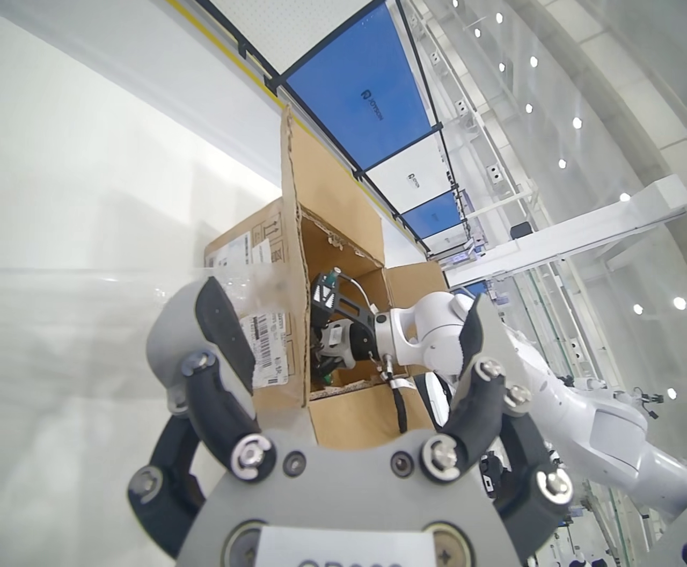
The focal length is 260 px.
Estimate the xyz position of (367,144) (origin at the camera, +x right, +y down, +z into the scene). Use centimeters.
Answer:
(19.6, -153.0, 279.4)

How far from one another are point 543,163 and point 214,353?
685.8 centimetres

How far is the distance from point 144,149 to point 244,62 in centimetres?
217.3

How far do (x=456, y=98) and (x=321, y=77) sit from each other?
13.758ft

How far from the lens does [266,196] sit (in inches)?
21.21

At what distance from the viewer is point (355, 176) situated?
3.177 metres

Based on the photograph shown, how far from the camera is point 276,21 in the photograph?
166.4cm

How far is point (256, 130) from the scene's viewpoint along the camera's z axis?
5.682ft

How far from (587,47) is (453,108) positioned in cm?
224.5

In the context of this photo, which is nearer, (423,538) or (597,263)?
(423,538)

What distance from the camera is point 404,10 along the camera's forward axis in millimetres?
1710

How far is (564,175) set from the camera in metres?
4.826

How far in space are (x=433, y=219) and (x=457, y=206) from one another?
1.320 ft

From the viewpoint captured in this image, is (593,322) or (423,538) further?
(593,322)

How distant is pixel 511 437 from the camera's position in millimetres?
75

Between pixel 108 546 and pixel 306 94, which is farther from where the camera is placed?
pixel 306 94

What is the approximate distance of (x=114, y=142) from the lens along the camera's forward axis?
0.994ft

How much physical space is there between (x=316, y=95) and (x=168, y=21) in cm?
118.5

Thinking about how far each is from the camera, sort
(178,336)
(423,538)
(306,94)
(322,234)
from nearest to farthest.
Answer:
(423,538), (178,336), (322,234), (306,94)

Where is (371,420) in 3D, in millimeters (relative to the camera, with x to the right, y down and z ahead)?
(25, 158, 293)

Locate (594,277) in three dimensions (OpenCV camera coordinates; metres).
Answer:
(4.966, -0.126, 4.931)

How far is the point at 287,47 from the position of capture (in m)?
1.830

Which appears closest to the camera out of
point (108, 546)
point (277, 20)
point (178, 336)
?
point (178, 336)
